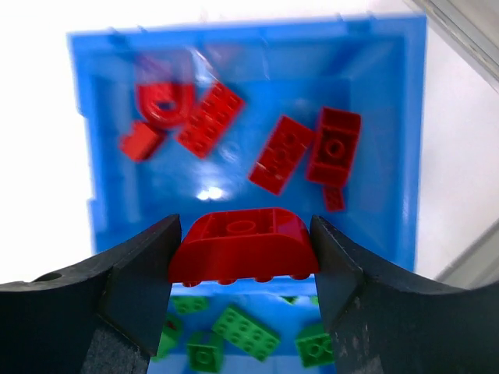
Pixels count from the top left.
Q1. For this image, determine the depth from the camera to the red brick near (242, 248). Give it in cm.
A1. It's about 11.6 cm away.

